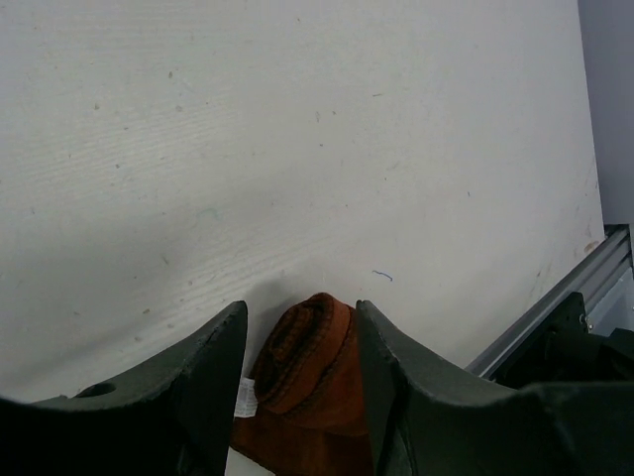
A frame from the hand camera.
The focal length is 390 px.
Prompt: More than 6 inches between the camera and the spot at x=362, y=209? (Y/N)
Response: Y

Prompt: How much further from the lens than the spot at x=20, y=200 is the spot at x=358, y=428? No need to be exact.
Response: How much farther the spot at x=358, y=428 is than the spot at x=20, y=200 from the camera: 3 inches.

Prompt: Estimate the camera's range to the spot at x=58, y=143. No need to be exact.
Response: The spot at x=58, y=143 has a depth from the camera of 7 inches.

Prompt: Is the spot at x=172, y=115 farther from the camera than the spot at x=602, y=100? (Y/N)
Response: N

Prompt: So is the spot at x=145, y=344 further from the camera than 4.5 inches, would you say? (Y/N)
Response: Y

